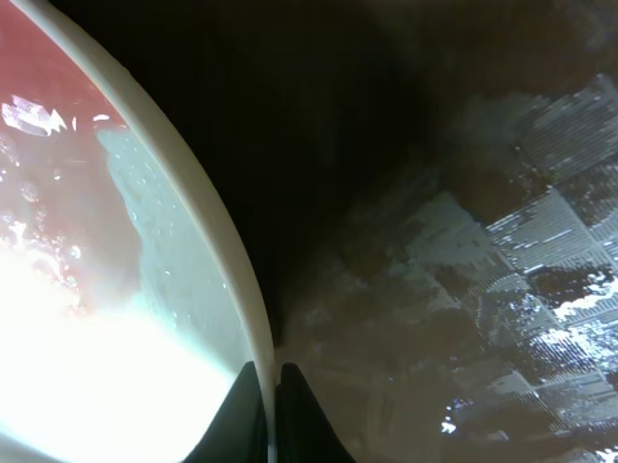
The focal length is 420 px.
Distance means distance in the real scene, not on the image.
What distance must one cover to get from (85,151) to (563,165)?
0.090 m

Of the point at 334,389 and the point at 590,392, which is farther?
the point at 334,389

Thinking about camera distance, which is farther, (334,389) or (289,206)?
(334,389)

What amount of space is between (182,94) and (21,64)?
36 millimetres

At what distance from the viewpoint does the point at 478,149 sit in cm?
7.1

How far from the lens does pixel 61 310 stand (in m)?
0.113

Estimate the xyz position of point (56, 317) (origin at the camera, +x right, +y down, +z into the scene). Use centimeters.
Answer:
(-7.4, 2.5, 11.5)

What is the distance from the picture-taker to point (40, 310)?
11.6cm

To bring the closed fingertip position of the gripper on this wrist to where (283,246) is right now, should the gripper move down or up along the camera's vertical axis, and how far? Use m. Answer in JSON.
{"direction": "up", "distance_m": 0.031}

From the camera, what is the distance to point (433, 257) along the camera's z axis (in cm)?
8.3

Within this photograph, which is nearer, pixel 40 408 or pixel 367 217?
pixel 367 217

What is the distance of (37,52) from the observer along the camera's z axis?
79 mm

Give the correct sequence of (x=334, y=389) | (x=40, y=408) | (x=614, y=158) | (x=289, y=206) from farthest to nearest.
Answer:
1. (x=40, y=408)
2. (x=334, y=389)
3. (x=289, y=206)
4. (x=614, y=158)

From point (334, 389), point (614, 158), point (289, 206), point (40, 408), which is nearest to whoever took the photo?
point (614, 158)

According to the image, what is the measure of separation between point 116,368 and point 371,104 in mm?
99

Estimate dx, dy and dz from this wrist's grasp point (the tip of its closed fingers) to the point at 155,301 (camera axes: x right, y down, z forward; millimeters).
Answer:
(-29, -17, 5)

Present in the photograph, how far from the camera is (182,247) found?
0.090 metres

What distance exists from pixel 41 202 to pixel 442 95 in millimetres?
93

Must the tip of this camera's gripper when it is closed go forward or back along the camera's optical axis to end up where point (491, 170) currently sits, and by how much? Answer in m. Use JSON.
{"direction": "back", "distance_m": 0.023}

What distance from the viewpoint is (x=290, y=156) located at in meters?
0.081

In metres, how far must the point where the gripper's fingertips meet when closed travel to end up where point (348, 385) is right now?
0.024

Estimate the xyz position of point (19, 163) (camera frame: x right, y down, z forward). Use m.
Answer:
(-0.070, -0.016, 0.094)

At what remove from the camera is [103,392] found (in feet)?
0.398

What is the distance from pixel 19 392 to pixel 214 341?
0.095 metres

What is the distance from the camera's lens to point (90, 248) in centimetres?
9.9

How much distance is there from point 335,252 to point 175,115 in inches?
1.73

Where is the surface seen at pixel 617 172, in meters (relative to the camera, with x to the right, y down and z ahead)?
(0.046, -0.009, 0.067)
